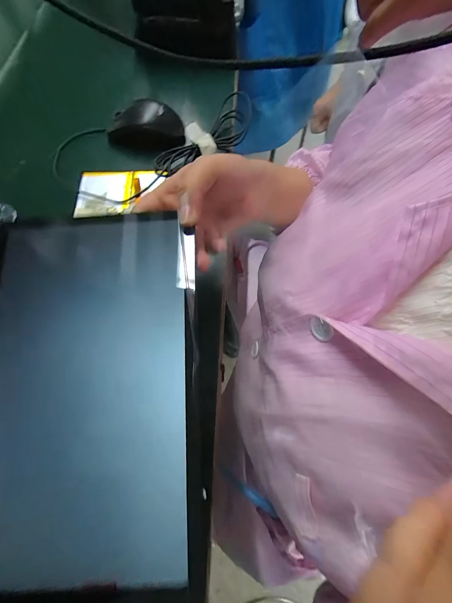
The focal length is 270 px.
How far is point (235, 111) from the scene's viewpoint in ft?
1.295

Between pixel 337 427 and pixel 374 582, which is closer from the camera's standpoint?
pixel 374 582

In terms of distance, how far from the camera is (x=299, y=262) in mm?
234

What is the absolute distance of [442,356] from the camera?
0.419 feet

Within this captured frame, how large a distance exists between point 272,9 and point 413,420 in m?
0.989

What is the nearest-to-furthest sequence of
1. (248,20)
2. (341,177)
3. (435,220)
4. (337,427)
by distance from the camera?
(435,220) → (337,427) → (341,177) → (248,20)

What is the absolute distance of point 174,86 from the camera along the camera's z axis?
1.896 feet

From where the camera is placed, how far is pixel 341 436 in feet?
0.545

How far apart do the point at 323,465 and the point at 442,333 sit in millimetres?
107

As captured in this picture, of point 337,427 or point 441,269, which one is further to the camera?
point 337,427

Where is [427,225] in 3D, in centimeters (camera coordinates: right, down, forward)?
(10.9, -4.0, 14.4)

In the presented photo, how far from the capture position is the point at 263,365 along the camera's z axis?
264 millimetres

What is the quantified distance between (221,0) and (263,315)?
1.625ft

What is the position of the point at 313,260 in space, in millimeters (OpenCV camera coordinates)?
(73, -34, 223)

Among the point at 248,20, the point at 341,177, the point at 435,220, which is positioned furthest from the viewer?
the point at 248,20

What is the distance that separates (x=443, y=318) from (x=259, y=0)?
88.0 cm

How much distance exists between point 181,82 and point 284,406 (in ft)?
2.184

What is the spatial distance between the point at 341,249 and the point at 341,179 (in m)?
0.063

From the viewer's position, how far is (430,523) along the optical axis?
3.41 inches

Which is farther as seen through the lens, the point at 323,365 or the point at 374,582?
the point at 323,365

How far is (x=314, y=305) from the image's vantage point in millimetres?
209

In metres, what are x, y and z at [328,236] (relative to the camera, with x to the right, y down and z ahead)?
(0.085, -0.053, 0.220)

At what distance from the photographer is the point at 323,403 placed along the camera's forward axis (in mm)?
182
